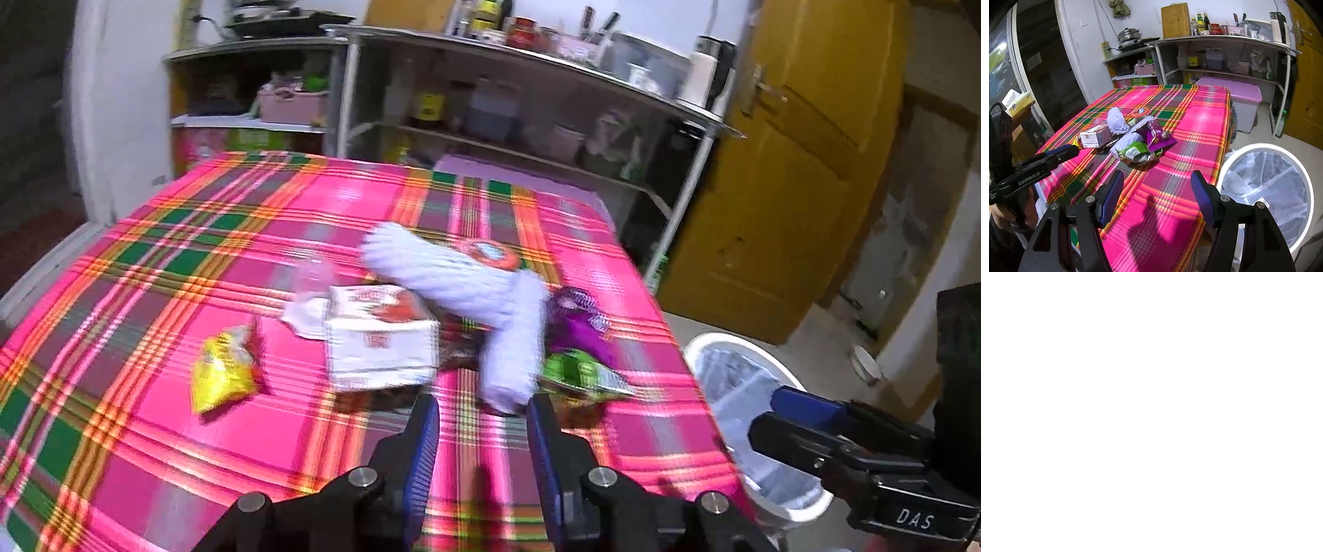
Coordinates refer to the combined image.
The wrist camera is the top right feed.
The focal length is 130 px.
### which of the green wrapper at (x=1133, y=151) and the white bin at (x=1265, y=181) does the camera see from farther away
My answer is the white bin.

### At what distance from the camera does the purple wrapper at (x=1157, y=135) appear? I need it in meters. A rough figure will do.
Roughly 0.22 m.

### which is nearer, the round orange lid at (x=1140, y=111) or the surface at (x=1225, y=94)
The round orange lid at (x=1140, y=111), by the look of it.

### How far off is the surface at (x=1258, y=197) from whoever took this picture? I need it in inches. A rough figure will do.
10 in, roughly.

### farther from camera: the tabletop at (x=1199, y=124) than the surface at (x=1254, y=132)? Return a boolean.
False

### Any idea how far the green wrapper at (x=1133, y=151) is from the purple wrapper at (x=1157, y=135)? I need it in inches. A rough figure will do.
About 2 in, straight-line.

